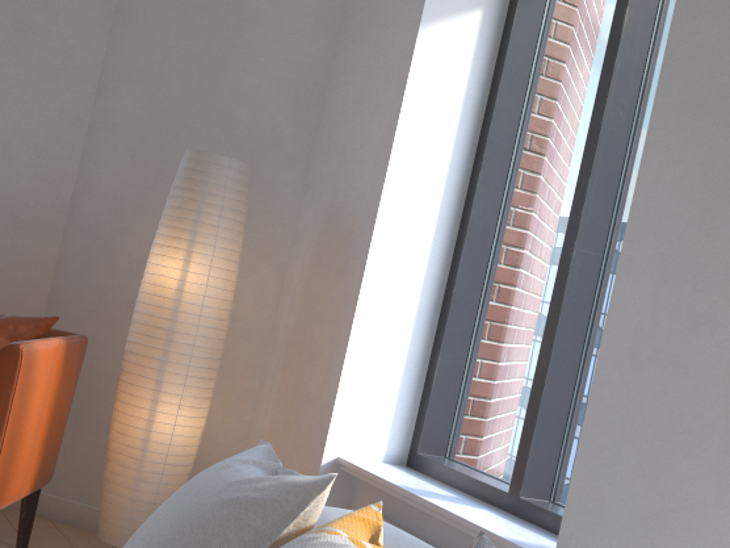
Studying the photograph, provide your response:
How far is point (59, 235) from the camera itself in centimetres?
490

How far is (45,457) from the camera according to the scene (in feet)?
13.3

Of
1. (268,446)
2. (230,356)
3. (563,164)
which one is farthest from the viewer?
(230,356)

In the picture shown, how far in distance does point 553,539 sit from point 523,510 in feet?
0.83

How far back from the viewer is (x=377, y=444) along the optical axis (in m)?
4.13

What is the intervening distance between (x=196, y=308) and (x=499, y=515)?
1.34 meters

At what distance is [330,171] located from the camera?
175 inches

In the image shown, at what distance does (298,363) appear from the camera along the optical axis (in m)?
4.34

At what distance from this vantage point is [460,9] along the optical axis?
4135 mm

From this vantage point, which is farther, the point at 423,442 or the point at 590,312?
the point at 423,442

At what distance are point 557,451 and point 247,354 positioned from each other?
1471 millimetres

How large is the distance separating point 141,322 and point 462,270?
1.17 metres

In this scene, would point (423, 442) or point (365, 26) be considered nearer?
point (423, 442)

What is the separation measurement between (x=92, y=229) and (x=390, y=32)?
5.03 feet

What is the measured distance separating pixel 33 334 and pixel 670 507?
2.43m

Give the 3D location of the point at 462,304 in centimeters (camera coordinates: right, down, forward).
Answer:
(35, 11, 418)

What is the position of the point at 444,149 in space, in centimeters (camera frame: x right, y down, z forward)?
(28, -45, 415)

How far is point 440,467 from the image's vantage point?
13.1 ft

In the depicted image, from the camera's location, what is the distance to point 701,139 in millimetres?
2737

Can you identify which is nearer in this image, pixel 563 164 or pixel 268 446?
pixel 268 446

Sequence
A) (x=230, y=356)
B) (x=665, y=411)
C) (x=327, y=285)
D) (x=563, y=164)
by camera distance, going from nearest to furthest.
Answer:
(x=665, y=411), (x=563, y=164), (x=327, y=285), (x=230, y=356)

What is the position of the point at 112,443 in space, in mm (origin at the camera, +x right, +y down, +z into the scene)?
(-908, 610, 4224)

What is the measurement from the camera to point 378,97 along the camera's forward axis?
4.22m
